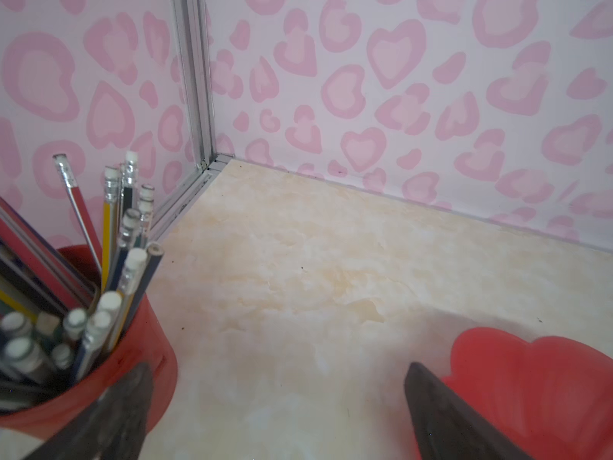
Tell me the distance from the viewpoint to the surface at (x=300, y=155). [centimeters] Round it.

48cm

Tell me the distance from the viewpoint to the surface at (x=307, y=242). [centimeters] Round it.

36cm

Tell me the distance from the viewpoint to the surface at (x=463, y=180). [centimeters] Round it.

46cm

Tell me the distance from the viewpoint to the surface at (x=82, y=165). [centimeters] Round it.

27cm

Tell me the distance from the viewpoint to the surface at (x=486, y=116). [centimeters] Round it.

40cm

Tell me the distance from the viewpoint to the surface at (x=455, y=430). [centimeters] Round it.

7cm

